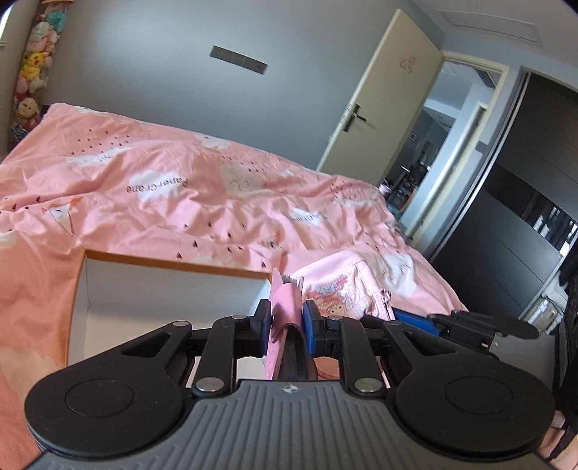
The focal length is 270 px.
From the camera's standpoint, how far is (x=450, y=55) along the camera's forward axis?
1792 millimetres

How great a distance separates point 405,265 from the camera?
31.24 inches

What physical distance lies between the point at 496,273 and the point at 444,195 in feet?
2.673

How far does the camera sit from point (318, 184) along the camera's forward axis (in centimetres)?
126.2

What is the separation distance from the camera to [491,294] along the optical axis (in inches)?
59.82

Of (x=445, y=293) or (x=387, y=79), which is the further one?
(x=387, y=79)

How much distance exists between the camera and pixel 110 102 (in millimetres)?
1397

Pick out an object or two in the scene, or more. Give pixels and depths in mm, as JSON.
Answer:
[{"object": "bed", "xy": [180, 188], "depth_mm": 665}, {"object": "box", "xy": [162, 289], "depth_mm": 376}]

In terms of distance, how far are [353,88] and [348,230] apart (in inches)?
63.66

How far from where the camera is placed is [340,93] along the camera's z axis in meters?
1.983

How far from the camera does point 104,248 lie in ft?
1.373

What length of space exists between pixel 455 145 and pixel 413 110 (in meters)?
1.101

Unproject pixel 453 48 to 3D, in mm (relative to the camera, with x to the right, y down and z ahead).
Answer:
(1584, -1867, 1729)

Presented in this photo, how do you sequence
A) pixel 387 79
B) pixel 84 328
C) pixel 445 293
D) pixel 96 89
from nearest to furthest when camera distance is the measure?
1. pixel 84 328
2. pixel 445 293
3. pixel 96 89
4. pixel 387 79

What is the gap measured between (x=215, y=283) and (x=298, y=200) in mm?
707

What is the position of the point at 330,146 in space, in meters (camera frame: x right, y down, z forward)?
(0.344, -0.799, 2.160)

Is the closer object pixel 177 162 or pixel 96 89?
pixel 177 162

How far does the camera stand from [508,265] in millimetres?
1425
